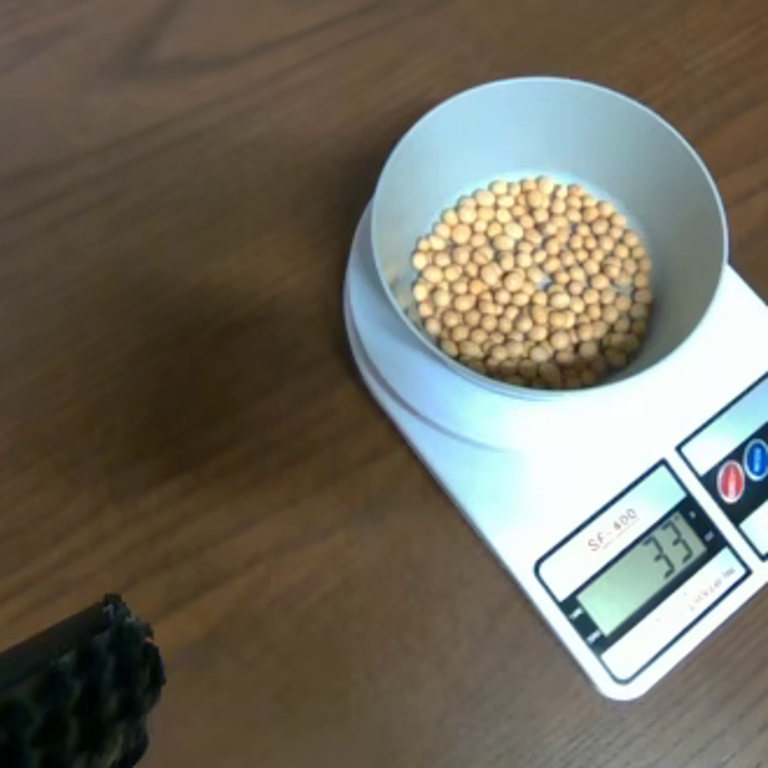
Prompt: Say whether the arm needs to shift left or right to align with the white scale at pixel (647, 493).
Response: Right

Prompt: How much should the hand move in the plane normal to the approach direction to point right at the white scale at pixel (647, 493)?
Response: Right 2.2 inches and down 3.6 inches

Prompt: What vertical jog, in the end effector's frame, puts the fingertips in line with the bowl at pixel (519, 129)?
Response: Up 1.3 inches

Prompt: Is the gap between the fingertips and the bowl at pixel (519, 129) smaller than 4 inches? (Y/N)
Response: N

